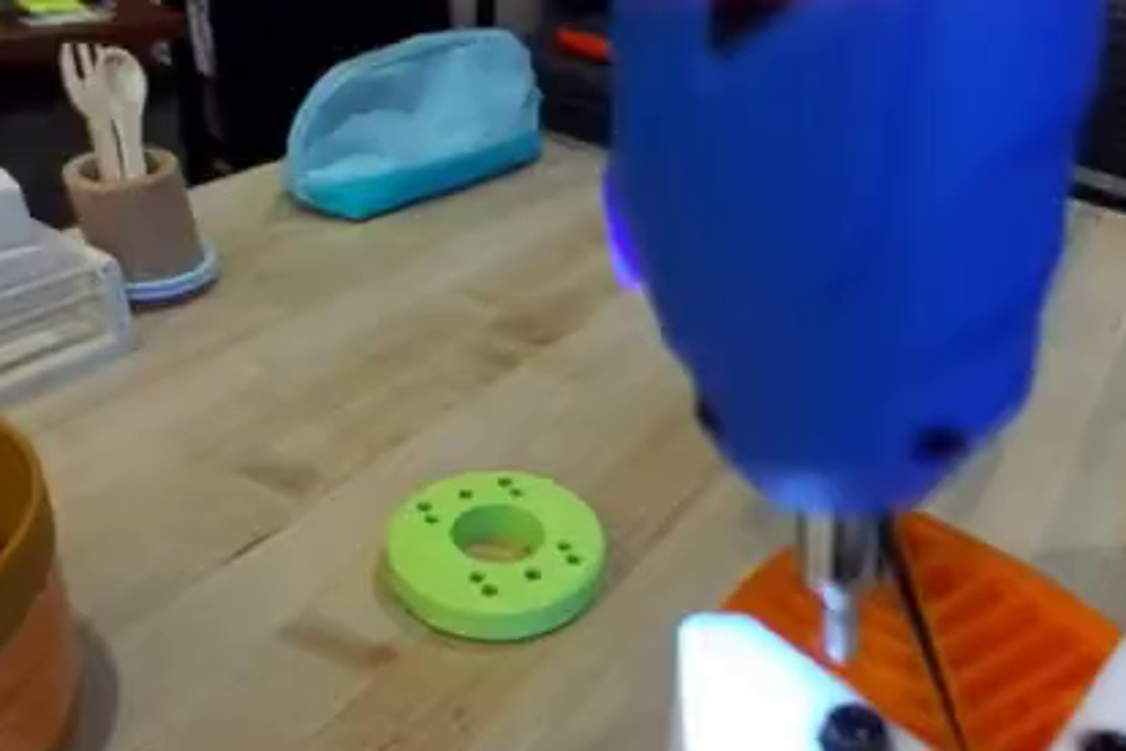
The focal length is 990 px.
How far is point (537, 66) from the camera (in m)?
0.833
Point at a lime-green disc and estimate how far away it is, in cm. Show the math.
Pixel: (496, 548)
Opposite edges: (387, 555), (605, 555)
Span in the image = 605 - 387 = 218 px
Physical span ≈ 8.6 cm
Depth = focal length × physical span / span in the image = 990 × 8.6 / 218 = 39.1 cm
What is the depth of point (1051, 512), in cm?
49.0
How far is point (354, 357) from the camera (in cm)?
53.9
